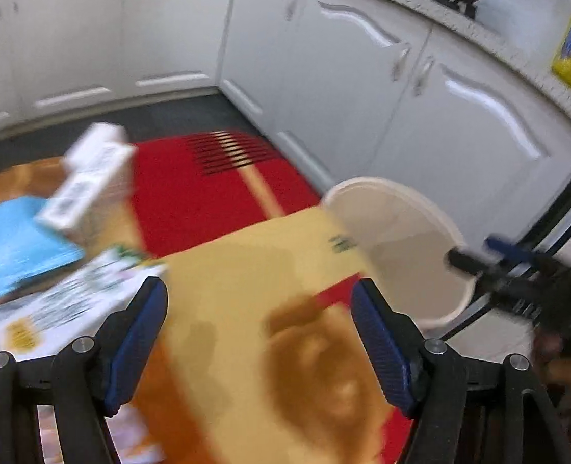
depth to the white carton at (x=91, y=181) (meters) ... 0.203
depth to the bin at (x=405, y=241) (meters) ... 0.560
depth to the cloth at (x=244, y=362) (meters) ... 0.206
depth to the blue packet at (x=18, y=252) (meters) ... 0.153
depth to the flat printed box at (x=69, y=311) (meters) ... 0.141
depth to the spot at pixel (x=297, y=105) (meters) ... 1.005
